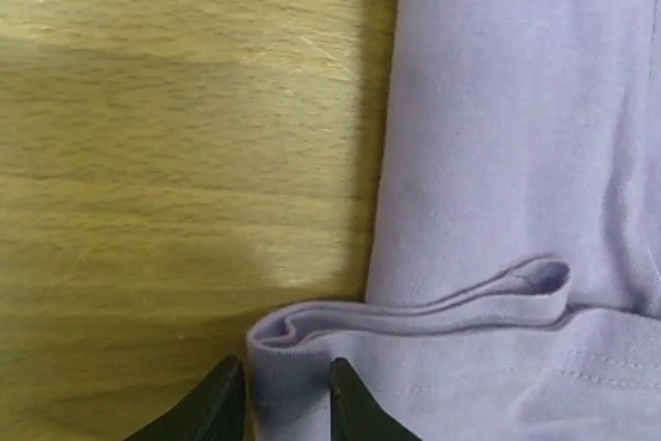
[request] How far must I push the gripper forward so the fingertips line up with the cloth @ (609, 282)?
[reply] Approx. 32 mm
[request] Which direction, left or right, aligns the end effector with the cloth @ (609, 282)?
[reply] Right
